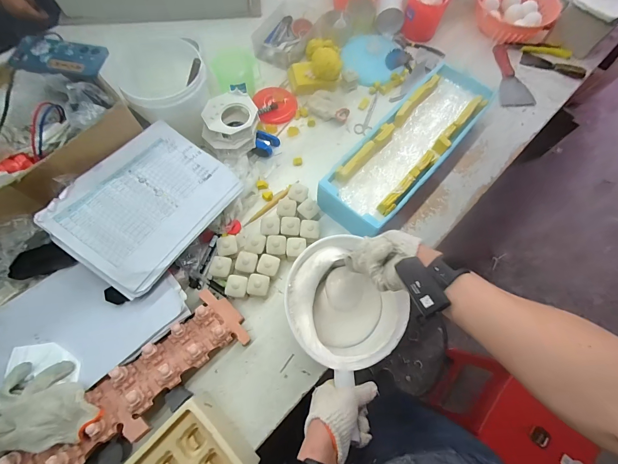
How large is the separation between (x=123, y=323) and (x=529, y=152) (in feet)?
6.30

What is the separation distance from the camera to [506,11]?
37.08 inches

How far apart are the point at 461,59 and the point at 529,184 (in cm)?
89.4

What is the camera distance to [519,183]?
1.53m

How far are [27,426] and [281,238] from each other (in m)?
0.47

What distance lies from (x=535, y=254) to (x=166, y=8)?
72.13 inches

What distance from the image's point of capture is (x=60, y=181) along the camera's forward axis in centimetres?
53.1

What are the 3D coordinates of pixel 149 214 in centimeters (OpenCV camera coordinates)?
(-29.6, -3.3, 56.4)

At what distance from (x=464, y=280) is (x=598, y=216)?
6.204 ft

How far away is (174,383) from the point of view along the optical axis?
513mm

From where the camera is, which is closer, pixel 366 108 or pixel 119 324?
pixel 119 324

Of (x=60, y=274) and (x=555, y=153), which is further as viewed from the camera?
(x=555, y=153)

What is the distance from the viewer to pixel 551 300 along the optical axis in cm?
142.4

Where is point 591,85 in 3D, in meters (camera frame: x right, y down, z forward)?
(1.504, -0.781, 1.617)

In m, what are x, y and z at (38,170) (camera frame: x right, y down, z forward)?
(-0.452, -0.103, 0.507)

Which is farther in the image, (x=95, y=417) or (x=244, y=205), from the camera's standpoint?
(x=244, y=205)

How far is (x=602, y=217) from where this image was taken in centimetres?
163.7

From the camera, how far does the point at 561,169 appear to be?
5.399 ft

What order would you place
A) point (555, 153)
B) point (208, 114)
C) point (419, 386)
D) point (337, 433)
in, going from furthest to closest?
point (555, 153)
point (419, 386)
point (208, 114)
point (337, 433)

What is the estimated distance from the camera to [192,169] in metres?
0.62

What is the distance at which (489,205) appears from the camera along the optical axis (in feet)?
5.05

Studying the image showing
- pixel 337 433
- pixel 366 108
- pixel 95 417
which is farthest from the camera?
pixel 366 108

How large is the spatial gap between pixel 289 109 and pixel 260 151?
157 millimetres
